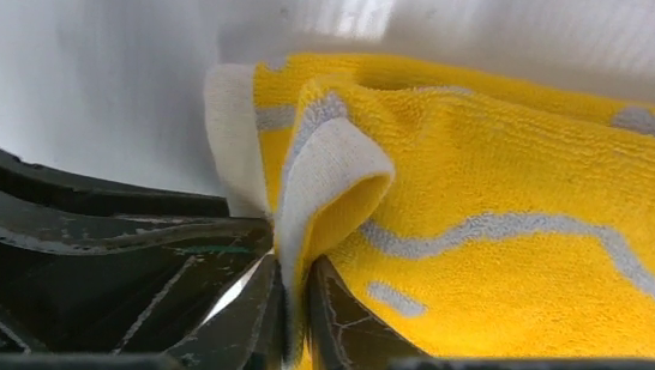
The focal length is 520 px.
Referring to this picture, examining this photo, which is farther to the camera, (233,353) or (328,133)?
(328,133)

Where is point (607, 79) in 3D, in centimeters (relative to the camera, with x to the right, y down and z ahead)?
(7.5, -2.8, 14.4)

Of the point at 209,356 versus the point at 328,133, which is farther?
the point at 328,133

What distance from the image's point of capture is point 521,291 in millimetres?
158

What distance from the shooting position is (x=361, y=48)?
0.158 m

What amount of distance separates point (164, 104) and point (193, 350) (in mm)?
129

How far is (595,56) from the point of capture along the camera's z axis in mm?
142

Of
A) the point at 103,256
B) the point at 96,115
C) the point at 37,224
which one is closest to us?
the point at 37,224

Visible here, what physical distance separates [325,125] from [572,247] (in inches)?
3.00

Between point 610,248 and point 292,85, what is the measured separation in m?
0.099

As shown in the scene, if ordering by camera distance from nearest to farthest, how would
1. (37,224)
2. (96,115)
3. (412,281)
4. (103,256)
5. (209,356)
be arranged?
(209,356)
(37,224)
(103,256)
(412,281)
(96,115)

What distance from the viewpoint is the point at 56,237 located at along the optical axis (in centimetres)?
11.8

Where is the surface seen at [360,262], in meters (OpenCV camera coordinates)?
(0.010, 0.025, 0.165)

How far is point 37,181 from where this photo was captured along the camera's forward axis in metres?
0.141

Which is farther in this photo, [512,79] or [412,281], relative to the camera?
[412,281]

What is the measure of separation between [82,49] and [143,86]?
2.6 centimetres

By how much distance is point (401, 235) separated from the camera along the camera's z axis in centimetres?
15.6

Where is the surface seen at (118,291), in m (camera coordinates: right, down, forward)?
(-0.061, 0.031, 0.147)

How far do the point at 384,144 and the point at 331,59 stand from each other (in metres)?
0.030

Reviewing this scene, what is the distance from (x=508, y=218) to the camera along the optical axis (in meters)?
0.146

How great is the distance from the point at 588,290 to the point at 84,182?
0.155 meters

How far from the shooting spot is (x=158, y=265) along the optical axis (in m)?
0.155

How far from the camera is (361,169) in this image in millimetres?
129
